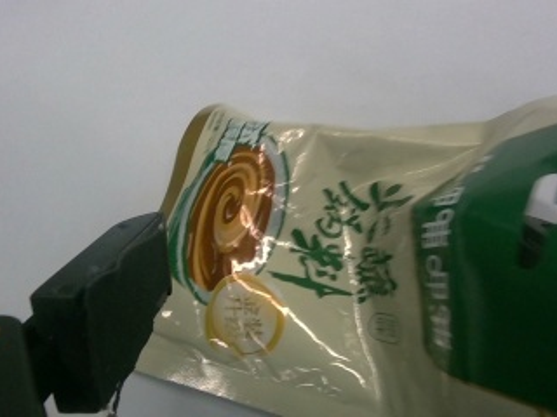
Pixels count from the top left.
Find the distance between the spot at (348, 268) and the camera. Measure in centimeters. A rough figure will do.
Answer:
14 centimeters.
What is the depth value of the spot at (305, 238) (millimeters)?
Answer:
146 millimeters.
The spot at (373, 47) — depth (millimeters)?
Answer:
196 millimeters.
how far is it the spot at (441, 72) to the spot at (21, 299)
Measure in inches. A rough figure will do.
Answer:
9 inches.
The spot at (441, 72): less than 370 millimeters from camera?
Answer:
Yes.
